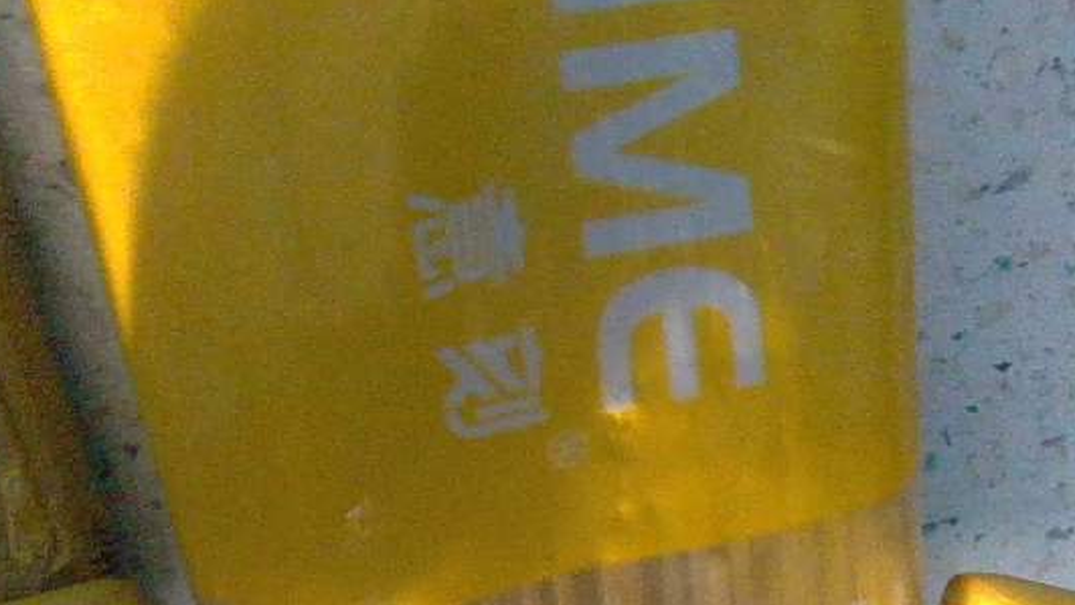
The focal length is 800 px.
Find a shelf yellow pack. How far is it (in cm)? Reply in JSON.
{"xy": [488, 142], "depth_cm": 6.9}
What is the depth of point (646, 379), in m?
0.075
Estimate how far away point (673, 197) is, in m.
0.072
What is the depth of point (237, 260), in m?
0.071
